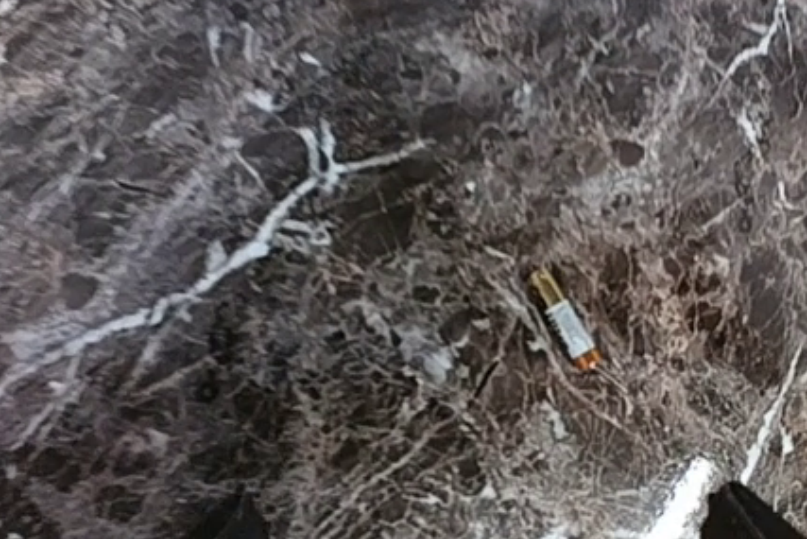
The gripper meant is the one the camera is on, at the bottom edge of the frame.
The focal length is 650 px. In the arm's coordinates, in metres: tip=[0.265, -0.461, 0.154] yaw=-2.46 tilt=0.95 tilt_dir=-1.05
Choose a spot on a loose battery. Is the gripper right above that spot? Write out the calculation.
Loose battery: at (562, 320)
Spot straight below the gripper: (409, 520)
Gap right in the picture ~ 0.057 m
Gap up in the picture ~ 0.075 m
Picture right, in the arm's axes = (cos(yaw), sin(yaw)) = (cos(-2.46), sin(-2.46)) = (-0.777, -0.630)
Picture up, in the arm's axes = (-sin(yaw), cos(yaw)) = (0.630, -0.777)
Move = gap right * picture right + gap up * picture up = 0.057 * (-0.777, -0.630) + 0.075 * (0.630, -0.777) = (0.003, -0.094) m
Goal = tip + move = (0.265, -0.461) + (0.003, -0.094) = (0.268, -0.555) m
Distance to move = sqrt(0.003**2 + (-0.094)**2) = 0.094 m
Lined up (within 0.02 m)? 0.094 >= 0.02, so no
